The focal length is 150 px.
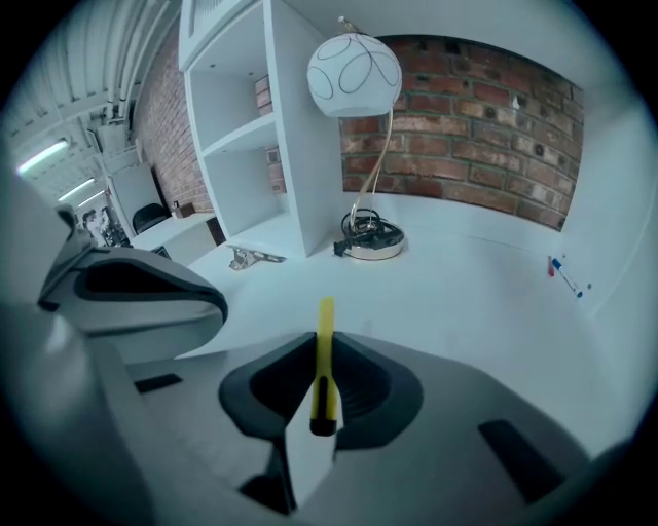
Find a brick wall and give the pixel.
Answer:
(474, 119)

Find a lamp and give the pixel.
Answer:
(354,74)

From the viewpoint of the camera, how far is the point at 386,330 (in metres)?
0.17

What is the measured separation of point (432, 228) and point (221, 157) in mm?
596

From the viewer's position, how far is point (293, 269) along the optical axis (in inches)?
11.21

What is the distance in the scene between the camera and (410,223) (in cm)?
38.9

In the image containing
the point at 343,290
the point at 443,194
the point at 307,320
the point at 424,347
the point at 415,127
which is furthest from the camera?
the point at 443,194

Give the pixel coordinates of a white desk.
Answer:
[482, 292]

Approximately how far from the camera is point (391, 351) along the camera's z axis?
0.15m

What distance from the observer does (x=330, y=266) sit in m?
0.28

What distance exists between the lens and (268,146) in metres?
0.41

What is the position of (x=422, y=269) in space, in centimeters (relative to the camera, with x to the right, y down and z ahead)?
(16.8, 2.1, 25.1)

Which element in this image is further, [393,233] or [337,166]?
[337,166]

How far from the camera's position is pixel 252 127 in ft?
0.64

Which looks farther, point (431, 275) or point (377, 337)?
point (431, 275)

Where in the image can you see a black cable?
[361, 223]

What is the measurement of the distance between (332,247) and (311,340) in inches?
9.97

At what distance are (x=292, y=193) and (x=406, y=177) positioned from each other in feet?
1.15

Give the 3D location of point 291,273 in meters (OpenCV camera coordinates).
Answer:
(-0.065, 0.029, 0.276)

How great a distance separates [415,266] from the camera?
0.26 m

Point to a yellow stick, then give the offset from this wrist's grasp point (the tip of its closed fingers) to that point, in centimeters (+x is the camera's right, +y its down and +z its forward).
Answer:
(326, 326), offset (0.6, 0.2, 1.2)

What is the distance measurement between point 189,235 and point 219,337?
90.2 centimetres
